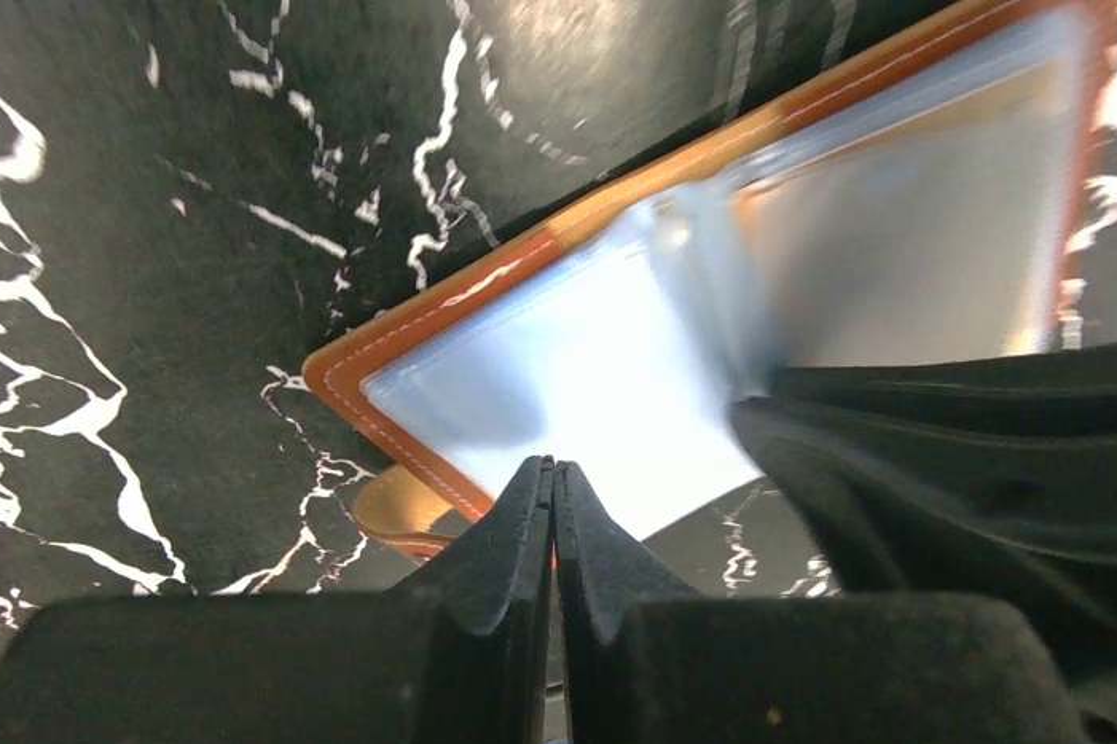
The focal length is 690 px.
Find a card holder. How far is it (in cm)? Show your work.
Pixel: (838, 238)
Opposite edges: (418, 478), (1089, 129)
Span in pixels = √((1089 − 418)² + (478 − 129)²) = 756 px
Physical span ≈ 16.3 cm
Distance from the camera = focal length × physical span / span in pixels = 690 × 16.3 / 756 = 14.9 cm
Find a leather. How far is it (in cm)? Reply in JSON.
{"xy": [341, 365], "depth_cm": 13.8}
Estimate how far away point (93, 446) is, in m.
0.142
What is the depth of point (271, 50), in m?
0.097
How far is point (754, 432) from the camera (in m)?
0.157
